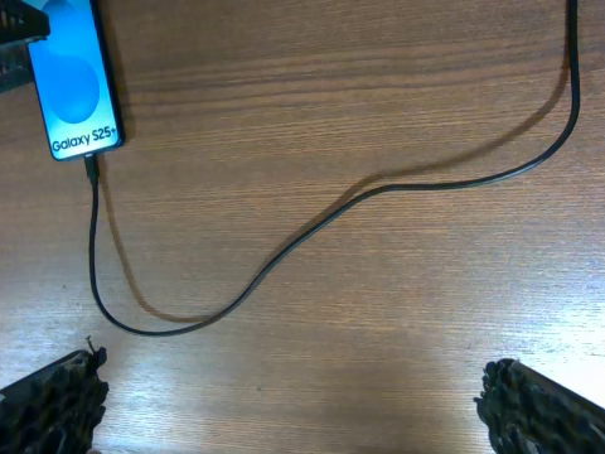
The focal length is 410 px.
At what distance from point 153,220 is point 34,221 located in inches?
5.04

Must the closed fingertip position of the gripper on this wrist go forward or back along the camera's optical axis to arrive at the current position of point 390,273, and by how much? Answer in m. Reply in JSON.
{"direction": "forward", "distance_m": 0.217}

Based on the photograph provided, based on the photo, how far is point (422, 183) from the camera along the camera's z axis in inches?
11.79

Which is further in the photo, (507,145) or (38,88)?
(38,88)

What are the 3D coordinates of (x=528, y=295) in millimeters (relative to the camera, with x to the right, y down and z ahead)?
(161, 49, 292)

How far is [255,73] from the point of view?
1.042 ft

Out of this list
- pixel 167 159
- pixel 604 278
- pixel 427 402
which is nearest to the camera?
pixel 604 278

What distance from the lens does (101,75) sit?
338 mm

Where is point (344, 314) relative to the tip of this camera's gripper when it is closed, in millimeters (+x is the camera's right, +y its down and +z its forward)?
(35, 34, 229)

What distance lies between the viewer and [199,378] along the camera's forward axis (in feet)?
1.18

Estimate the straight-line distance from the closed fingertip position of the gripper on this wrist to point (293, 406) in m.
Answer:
0.28

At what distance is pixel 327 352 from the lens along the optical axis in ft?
1.09

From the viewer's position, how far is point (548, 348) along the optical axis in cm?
29.3

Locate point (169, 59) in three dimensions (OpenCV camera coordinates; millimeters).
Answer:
(-109, -137, 332)

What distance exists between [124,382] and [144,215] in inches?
6.35

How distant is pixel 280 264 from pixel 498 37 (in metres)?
0.23

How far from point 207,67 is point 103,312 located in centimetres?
23.8

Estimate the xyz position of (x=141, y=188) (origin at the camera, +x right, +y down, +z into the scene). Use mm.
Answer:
(-139, -33, 352)

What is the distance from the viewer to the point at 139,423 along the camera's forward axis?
0.38 m

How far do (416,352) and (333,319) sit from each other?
0.223 ft

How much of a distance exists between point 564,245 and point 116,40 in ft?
1.25

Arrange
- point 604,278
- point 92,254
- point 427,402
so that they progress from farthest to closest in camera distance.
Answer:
point 92,254 > point 427,402 > point 604,278

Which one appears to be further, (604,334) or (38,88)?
(38,88)

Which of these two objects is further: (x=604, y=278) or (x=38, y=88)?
(x=38, y=88)

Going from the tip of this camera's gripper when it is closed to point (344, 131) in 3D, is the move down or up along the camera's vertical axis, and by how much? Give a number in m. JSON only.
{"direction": "up", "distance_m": 0.106}

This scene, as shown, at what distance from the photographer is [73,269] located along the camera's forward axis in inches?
14.87

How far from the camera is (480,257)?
0.972 ft
